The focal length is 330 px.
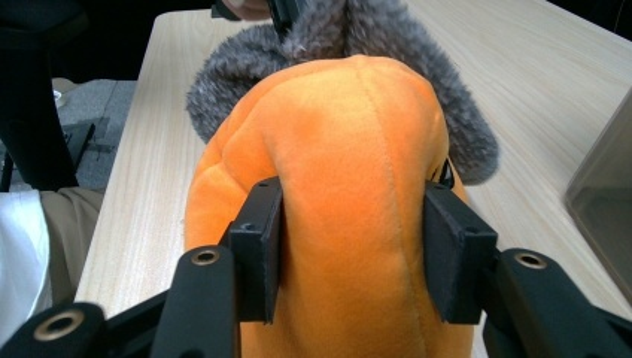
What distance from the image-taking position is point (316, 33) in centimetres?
12.9

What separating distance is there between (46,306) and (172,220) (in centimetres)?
14.9

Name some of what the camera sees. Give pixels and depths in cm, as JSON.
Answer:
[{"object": "orange plush pumpkin", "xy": [351, 185], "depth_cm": 7.7}]

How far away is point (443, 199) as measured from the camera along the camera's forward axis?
81 millimetres

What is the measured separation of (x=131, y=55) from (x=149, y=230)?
1222 millimetres

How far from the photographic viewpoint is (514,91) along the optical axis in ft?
1.07

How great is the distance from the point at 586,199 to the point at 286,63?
0.20 metres

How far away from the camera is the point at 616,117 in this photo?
183mm

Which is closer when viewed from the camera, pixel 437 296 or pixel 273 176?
pixel 437 296

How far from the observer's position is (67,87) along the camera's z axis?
147.1 centimetres

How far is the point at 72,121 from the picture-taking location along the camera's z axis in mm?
1361

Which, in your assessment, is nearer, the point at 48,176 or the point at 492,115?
the point at 492,115

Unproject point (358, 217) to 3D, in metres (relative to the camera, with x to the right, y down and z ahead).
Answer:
(0.010, 0.009, 0.076)

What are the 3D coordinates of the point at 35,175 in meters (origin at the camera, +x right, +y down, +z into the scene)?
(-0.397, -0.005, 0.454)

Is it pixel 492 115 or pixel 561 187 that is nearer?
pixel 561 187

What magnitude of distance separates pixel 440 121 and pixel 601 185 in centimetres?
16.2

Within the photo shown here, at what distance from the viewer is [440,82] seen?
0.393 ft

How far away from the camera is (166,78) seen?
33.5cm
